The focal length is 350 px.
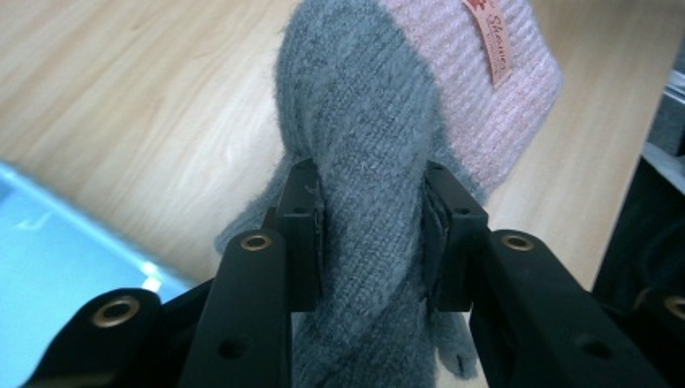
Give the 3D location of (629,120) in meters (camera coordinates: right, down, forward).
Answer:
(0.240, -0.061, 0.289)

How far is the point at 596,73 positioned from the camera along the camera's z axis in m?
0.302

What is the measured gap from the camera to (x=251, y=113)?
279 mm

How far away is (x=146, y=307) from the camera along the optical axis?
6.1cm

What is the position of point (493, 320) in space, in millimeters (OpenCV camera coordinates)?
(30, 25, 68)

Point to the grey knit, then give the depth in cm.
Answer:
(369, 201), 8.8 cm

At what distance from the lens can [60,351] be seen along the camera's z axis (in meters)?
0.051

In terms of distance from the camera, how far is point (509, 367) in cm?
6.1

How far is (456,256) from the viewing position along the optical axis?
79mm

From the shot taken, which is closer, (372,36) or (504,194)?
(372,36)

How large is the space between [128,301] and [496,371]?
68 mm

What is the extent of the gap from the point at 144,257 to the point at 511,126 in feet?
0.790

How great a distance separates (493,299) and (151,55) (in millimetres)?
326

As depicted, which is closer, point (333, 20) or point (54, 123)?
point (333, 20)

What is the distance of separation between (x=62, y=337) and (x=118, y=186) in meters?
0.239

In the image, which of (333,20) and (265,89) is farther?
(265,89)

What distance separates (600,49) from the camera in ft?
1.017

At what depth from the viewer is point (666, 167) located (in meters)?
0.307
